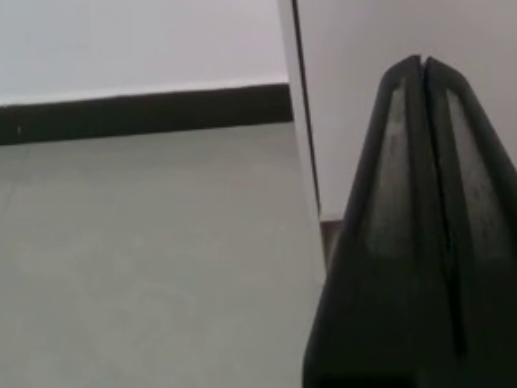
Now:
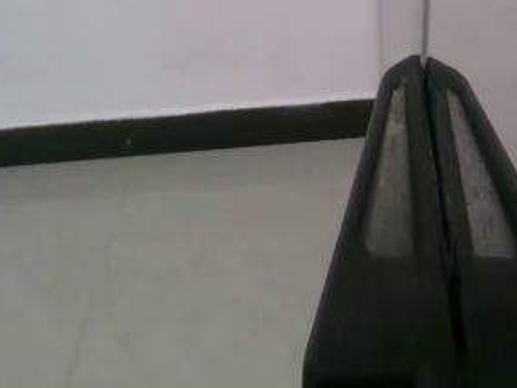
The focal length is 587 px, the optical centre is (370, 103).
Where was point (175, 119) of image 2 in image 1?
[65, 104]
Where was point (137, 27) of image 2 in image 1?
[2, 2]
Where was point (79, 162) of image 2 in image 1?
out of view
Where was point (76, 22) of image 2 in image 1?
out of view
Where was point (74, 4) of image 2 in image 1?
out of view
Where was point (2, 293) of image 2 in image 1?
out of view
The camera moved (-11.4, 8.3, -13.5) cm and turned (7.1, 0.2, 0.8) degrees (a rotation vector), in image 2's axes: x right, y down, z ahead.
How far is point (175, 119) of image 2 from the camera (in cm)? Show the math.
Match in image 1: (65, 104)
Lens distortion: small
Without the rotation = (65, 104) rotated by (-7.1, -0.2, -0.8) degrees = (60, 182)
Shift in x = 60 - 175 = -115 px
Pixels from centre = 60 - 370 = -310 px
Depth = (focal length * move right - pixels from centre * move ahead) / shift = (587 * (-11.4) - (-310) * (-13.5)) / (-115) = (-6691.8 - 4185) / (-115) = -10876.8 / (-115) = 94.6 cm
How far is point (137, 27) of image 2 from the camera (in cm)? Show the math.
Match in image 1: (2, 2)
Lens distortion: small
Without the rotation = (2, 2) rotated by (-7.1, -0.2, -0.8) degrees = (3, 81)
Shift in x = 3 - 137 = -134 px
Pixels from centre = 3 - 370 = -367 px
Depth = (focal length * move right - pixels from centre * move ahead) / shift = (587 * (-11.4) - (-367) * (-13.5)) / (-134) = (-6691.8 - 4954.5) / (-134) = -11646.3 / (-134) = 86.9 cm
